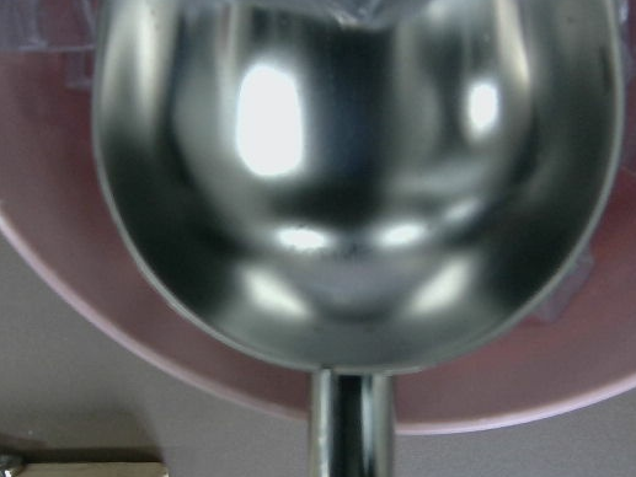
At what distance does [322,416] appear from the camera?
0.360 feet

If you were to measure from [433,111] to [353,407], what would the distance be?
0.062m

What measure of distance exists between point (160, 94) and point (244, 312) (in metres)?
0.049

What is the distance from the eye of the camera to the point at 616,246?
145mm

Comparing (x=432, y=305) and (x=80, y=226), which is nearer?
(x=432, y=305)

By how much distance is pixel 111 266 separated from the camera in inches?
5.83

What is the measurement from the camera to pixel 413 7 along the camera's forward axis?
0.123 m

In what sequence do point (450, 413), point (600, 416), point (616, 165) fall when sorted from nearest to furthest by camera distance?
point (616, 165), point (450, 413), point (600, 416)

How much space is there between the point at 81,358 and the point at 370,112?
0.170 meters

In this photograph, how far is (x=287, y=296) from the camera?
0.118 metres

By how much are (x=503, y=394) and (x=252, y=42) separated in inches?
3.89

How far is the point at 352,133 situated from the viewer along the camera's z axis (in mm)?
119

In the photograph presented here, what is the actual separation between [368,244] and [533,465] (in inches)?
6.41

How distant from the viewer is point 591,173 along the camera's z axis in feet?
0.366

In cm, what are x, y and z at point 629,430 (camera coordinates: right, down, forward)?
(12.1, 7.5, 22.5)

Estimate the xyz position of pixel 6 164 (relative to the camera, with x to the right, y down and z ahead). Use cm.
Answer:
(-7.9, -1.9, 14.1)

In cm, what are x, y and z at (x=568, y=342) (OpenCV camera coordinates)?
(6.1, 2.5, 14.0)

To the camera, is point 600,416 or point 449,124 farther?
point 600,416

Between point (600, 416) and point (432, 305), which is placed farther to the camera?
point (600, 416)

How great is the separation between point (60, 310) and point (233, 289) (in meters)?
0.136

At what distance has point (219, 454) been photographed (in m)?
0.233

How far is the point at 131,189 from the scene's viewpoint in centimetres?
11.4

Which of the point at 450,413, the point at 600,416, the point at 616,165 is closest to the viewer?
the point at 616,165
